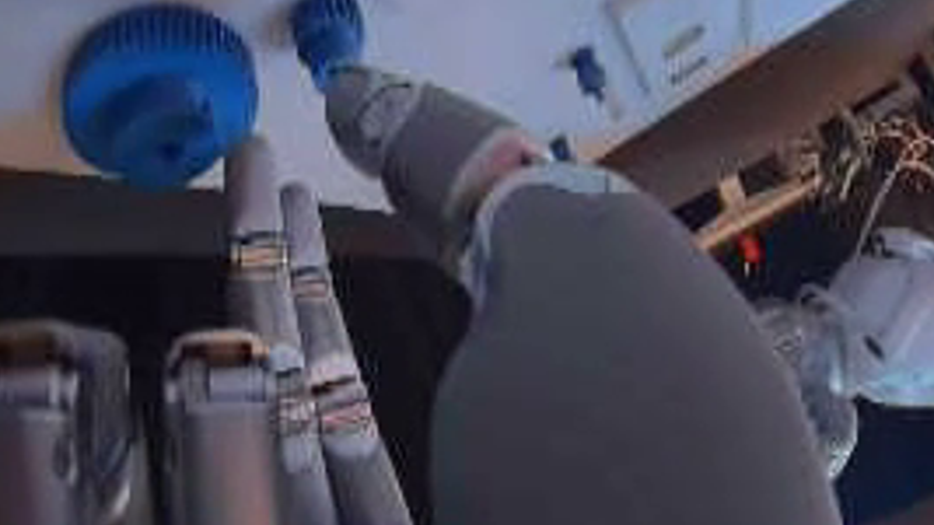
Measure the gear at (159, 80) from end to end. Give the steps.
Actual size ≈ 4.7 cm
Edges: (159, 5), (159, 187)
Size in the image = 187 - 5 = 182 px
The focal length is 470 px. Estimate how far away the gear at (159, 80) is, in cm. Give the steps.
Depth = focal length * actual size / size in the image = 470 * 4.7 / 182 = 12.1 cm
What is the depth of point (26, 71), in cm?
10.3
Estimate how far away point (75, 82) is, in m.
0.104
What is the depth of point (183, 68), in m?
0.115
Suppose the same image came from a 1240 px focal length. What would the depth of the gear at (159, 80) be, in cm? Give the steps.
Depth = focal length * actual size / size in the image = 1240 * 4.7 / 182 = 32.0 cm
